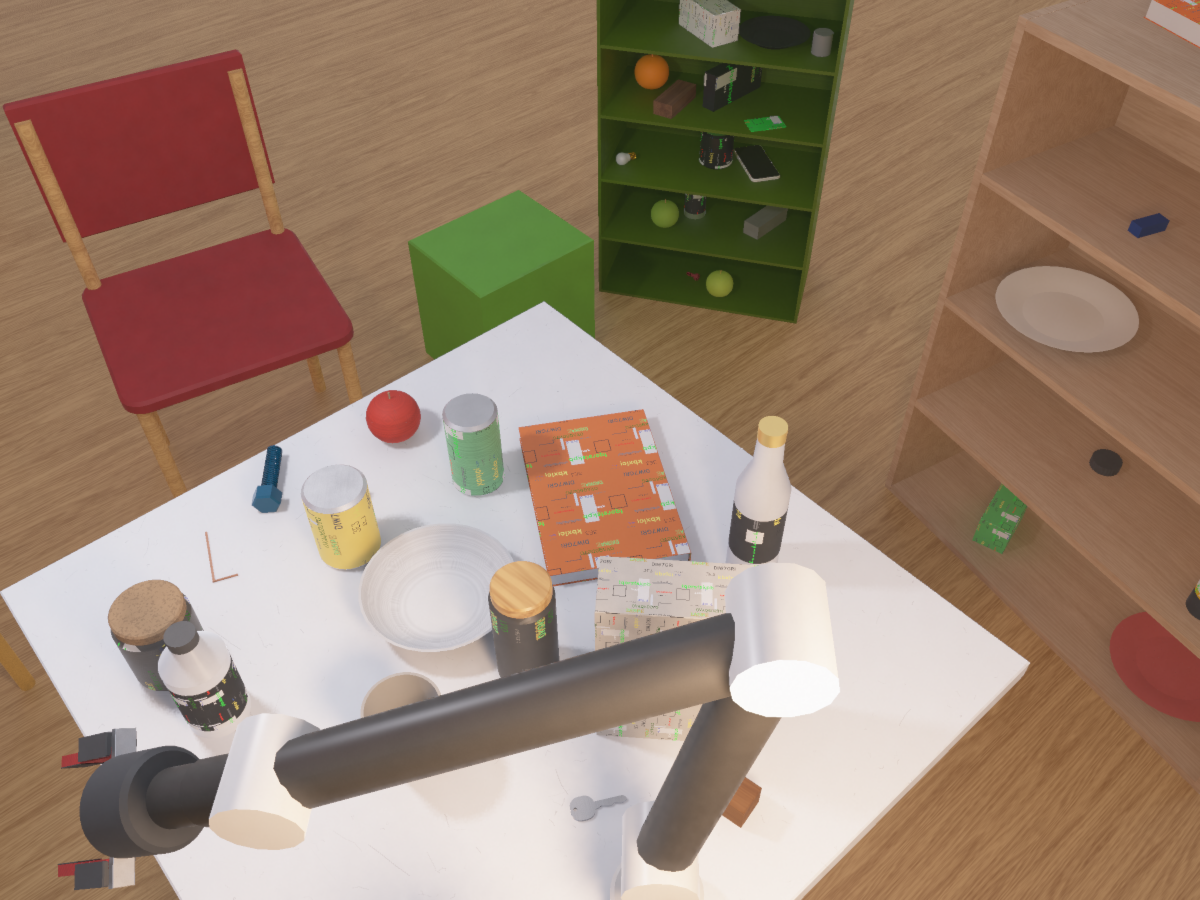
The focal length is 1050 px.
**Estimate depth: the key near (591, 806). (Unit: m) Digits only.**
1.03

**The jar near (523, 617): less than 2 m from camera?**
Yes.

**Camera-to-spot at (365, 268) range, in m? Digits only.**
2.91

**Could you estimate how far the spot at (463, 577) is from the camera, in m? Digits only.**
1.23

